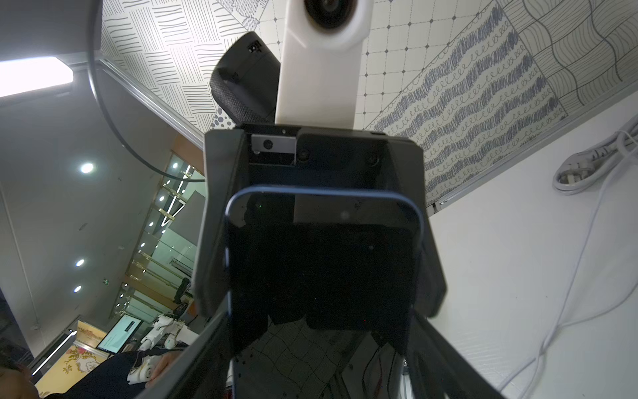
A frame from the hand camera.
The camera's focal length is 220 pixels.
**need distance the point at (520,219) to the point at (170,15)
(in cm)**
85

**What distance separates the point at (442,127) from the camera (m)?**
0.55

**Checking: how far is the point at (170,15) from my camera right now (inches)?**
21

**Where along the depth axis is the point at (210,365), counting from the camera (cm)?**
8

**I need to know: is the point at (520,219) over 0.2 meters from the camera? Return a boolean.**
True

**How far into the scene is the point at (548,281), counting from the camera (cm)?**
32

